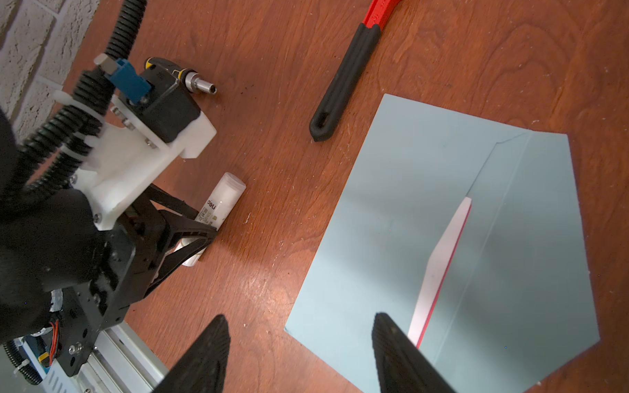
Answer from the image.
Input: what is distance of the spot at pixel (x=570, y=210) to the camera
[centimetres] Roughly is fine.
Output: 17
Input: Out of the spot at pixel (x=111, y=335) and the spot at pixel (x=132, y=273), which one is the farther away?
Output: spot at pixel (x=111, y=335)
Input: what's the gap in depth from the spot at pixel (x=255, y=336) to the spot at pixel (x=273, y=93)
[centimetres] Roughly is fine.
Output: 4
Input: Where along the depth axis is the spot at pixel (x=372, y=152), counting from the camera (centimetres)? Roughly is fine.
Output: 21
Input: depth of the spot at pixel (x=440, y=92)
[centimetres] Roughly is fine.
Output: 21
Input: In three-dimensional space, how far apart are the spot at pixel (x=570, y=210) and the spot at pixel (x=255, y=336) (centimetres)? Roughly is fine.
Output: 26
